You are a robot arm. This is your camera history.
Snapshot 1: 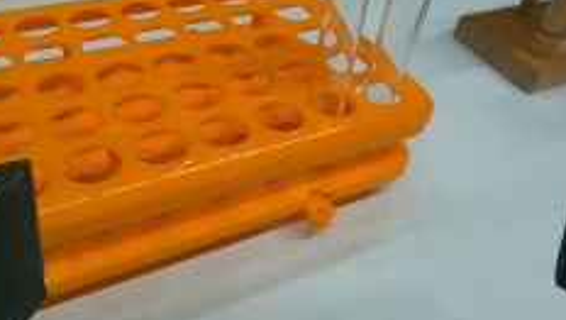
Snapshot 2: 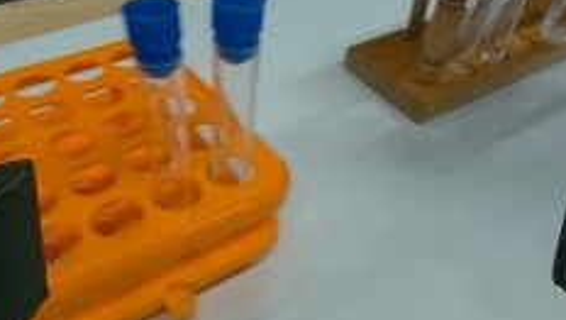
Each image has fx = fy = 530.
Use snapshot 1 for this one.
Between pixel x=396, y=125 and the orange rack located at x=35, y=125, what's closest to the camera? the orange rack located at x=35, y=125
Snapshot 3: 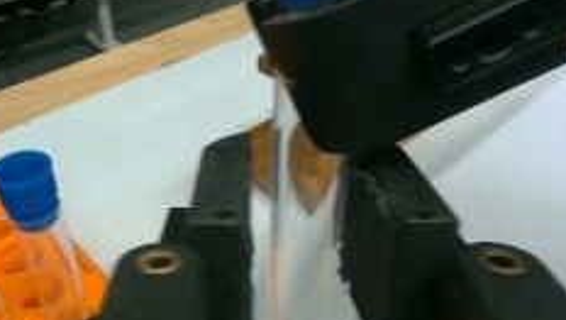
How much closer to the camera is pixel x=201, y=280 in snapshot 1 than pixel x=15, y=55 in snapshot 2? 0.130m
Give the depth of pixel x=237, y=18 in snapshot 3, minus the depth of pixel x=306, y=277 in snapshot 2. 0.344m
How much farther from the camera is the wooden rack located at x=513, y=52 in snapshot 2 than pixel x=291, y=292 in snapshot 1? 0.146m
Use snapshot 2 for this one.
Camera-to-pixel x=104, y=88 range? 0.229m
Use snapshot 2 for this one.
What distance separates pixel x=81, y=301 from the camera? 0.163m
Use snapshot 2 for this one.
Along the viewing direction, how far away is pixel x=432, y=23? 0.286m
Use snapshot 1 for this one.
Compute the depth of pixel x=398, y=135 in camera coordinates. 0.208m
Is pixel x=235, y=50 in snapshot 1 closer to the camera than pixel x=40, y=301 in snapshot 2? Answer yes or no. no
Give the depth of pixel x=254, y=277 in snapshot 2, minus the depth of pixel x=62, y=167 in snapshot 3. -0.105m
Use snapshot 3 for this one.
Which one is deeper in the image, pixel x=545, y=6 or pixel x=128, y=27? pixel x=128, y=27
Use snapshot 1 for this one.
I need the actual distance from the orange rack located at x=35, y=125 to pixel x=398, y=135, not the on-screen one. 0.132m
